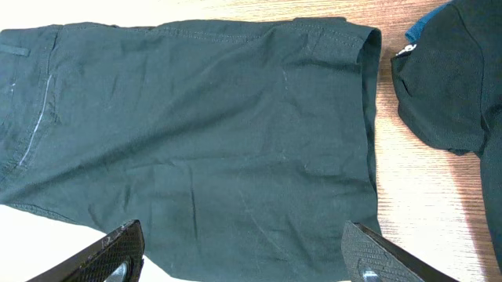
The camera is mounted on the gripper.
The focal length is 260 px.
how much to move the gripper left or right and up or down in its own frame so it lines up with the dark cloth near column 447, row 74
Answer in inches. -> 7 in right, 1 in up.
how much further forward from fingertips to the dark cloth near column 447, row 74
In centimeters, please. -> About 18 cm.
